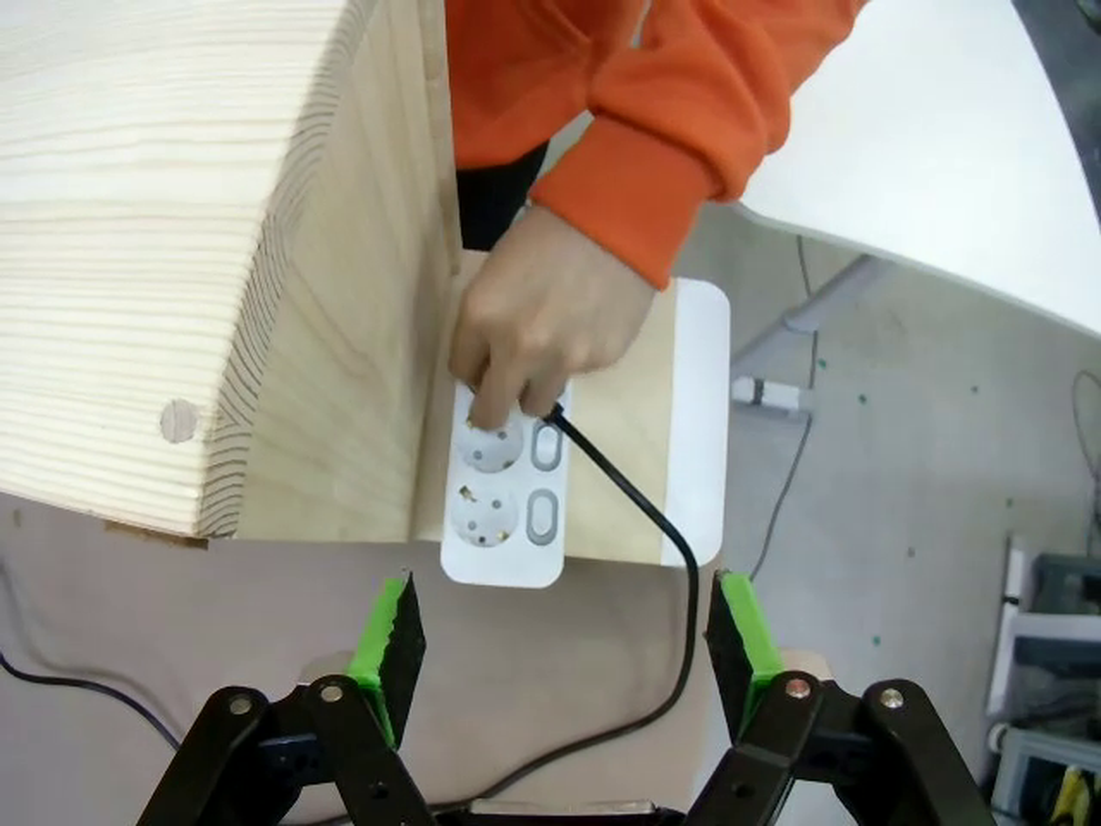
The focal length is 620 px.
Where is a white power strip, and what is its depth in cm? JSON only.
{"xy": [510, 472], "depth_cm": 34.9}
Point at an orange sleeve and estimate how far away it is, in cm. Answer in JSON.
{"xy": [690, 107], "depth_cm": 26.5}
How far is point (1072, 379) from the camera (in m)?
1.585
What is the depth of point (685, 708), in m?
0.419
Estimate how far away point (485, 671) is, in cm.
41.1
